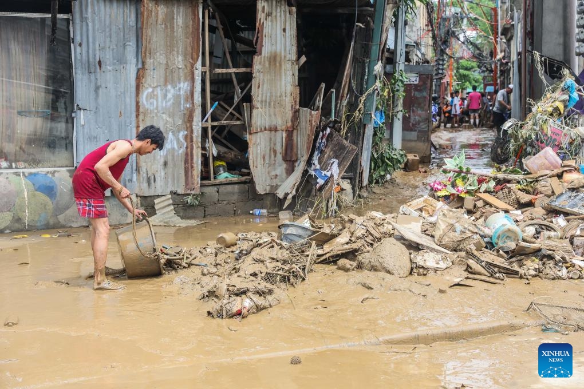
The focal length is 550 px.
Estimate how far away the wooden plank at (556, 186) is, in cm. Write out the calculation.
Endpoints: (553, 176), (560, 194)
Real size: about 26.9 cm
Size in the image = sqrt((560 - 553)^2 + (194 - 176)^2) = 19 px
Distance = focal length * real size / size in the image = 550 * 26.9 / 19 = 778.7 cm
